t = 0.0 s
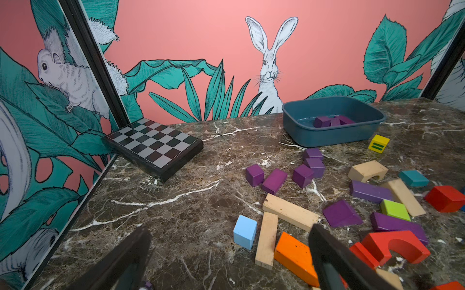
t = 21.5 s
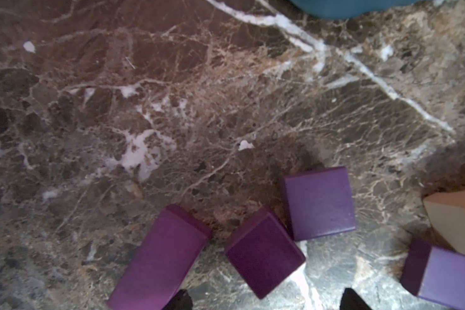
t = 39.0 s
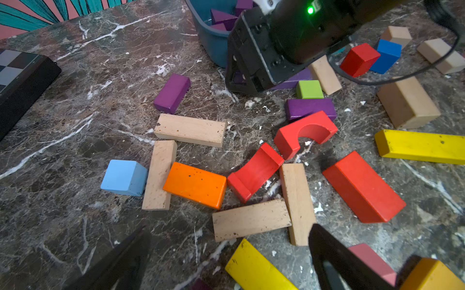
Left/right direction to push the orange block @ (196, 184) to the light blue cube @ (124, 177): left.
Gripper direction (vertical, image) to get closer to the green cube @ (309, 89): up.
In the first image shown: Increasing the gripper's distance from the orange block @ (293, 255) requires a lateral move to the left.
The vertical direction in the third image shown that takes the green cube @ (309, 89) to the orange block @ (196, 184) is down.
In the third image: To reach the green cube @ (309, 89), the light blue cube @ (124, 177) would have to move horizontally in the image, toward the right.
